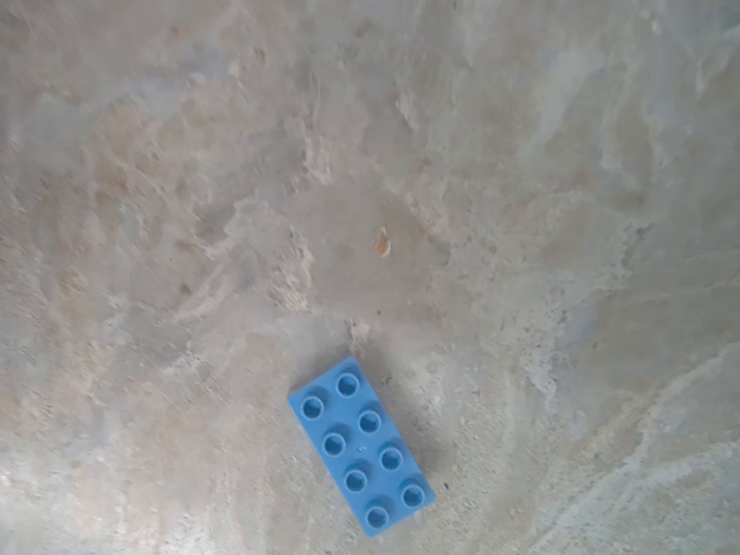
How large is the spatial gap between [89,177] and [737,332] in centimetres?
28.1

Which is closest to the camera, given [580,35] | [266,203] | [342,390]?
[342,390]

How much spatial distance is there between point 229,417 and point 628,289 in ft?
0.577

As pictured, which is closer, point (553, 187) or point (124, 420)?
point (124, 420)

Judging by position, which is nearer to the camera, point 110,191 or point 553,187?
point 110,191

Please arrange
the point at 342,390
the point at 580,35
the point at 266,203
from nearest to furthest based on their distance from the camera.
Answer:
the point at 342,390 < the point at 266,203 < the point at 580,35

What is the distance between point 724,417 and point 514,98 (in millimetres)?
150

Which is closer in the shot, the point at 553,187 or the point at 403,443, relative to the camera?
the point at 403,443

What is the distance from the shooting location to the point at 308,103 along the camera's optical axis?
0.207m

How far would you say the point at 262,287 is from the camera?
19.9cm

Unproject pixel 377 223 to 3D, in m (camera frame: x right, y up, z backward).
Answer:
(0.001, 0.020, -0.208)

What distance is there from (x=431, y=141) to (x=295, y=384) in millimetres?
112

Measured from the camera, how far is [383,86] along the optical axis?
0.212 m

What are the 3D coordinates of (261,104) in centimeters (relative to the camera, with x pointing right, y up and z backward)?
(-4.8, 6.9, -20.4)

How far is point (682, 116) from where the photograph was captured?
22.7cm

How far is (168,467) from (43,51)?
18.5 cm

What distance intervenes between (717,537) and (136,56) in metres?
0.315

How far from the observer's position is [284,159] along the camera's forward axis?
204 mm

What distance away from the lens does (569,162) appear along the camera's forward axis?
0.221m

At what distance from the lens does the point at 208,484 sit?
19.0 centimetres

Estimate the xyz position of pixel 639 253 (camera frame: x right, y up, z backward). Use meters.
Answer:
(0.106, 0.007, -0.222)

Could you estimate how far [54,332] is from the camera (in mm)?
184

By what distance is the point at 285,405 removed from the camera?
0.649 feet
